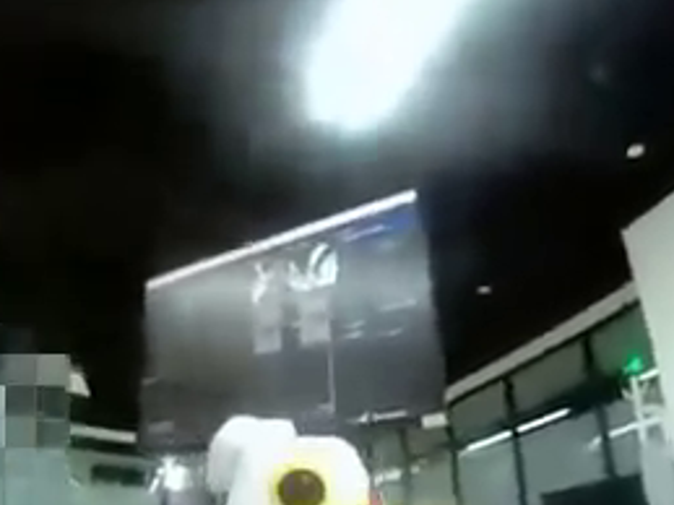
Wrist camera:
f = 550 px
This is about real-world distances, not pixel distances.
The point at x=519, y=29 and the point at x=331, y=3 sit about 0.72 metres from each other.
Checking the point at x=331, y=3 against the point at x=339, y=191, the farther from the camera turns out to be the point at x=339, y=191.
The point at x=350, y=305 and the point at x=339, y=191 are 1.90 metres apart.
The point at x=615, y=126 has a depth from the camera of 2.26 metres.
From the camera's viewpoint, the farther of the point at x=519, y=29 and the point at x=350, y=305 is the point at x=519, y=29.
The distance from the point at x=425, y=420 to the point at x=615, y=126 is 2.12 metres.
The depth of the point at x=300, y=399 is 0.79 metres.
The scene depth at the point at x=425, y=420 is 0.68 metres.
